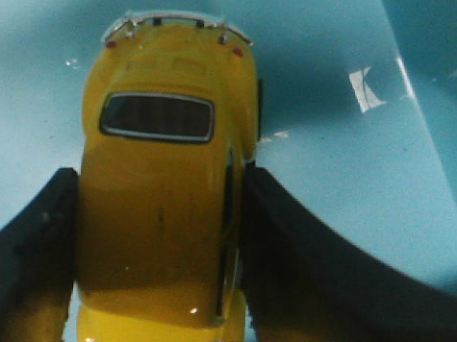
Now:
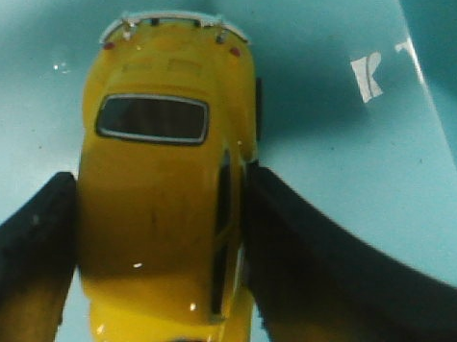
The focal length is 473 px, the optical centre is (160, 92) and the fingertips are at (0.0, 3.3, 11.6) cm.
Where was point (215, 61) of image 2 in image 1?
[218, 60]
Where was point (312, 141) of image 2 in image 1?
[307, 141]
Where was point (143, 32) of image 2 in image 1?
[146, 31]
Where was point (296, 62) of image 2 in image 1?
[293, 64]
